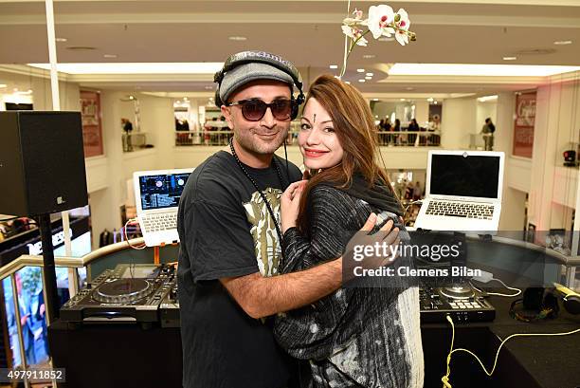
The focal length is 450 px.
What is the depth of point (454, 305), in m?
2.00
